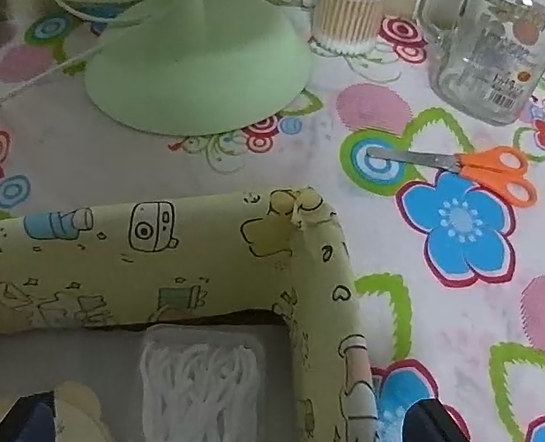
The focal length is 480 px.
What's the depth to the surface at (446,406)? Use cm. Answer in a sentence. The surface at (446,406) sits 22.6 cm from the camera.
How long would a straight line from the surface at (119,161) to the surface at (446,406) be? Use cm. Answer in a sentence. A straight line from the surface at (119,161) to the surface at (446,406) would be 24.7 cm long.
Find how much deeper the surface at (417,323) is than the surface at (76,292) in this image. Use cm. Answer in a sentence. In this image, the surface at (417,323) is behind the surface at (76,292) by roughly 6.4 cm.
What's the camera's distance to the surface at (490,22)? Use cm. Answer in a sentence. The camera is separated from the surface at (490,22) by 27.9 cm.
